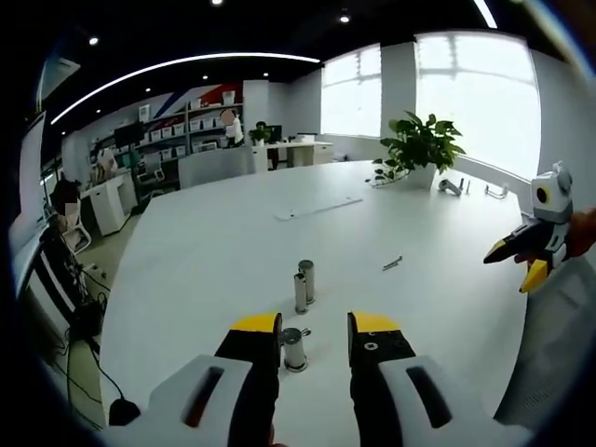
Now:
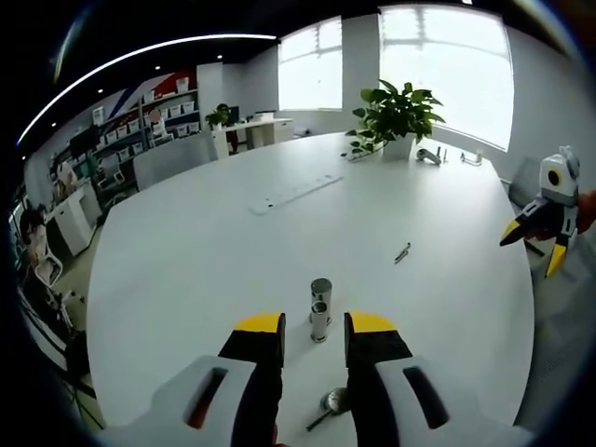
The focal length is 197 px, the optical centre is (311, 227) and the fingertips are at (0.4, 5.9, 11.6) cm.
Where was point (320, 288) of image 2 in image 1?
[304, 266]
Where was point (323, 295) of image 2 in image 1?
[305, 272]
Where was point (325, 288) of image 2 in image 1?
[308, 266]
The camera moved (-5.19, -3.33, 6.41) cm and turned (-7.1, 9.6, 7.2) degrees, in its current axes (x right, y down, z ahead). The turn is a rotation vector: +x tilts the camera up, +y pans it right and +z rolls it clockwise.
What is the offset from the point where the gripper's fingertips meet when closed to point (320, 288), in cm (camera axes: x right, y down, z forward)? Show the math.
In image 1: (304, 266)
Lens distortion: small
Without the rotation = (304, 266) rotated by (7.1, -9.6, -7.2) degrees = (274, 244)
Disparity in x = 274 - 320 = -46 px
Pixels from centre = 274 - 311 = -37 px
Depth = (focal length * move right - pixels from centre * move ahead) / disparity = (197 * (-5.19) - (-37) * 6.41) / (-46) = (-1022.43 - (-237.17)) / (-46) = -785.26 / (-46) = 17.1 cm
Right of the camera: about 0.8 cm
Down from the camera: about 5.5 cm
Offset = (right, down, depth) - fingertips = (0.8, 5.5, 17.1) - (0.4, 5.9, 11.6) = (0.4, -0.4, 5.5) cm
Between the fingers? no
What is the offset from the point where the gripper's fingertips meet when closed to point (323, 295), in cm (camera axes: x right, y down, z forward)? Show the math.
In image 1: (305, 272)
Lens distortion: small
Without the rotation = (305, 272) rotated by (7.1, -9.6, -7.2) degrees = (276, 250)
Disparity in x = 276 - 323 = -47 px
Pixels from centre = 276 - 311 = -35 px
Depth = (focal length * move right - pixels from centre * move ahead) / disparity = (197 * (-5.19) - (-35) * 6.41) / (-47) = (-1022.43 - (-224.35)) / (-47) = -798.08 / (-47) = 17.0 cm
Right of the camera: about 1.1 cm
Down from the camera: about 6.1 cm
Offset = (right, down, depth) - fingertips = (1.1, 6.1, 17.0) - (0.4, 5.9, 11.6) = (0.7, 0.2, 5.4) cm
Between the fingers? no
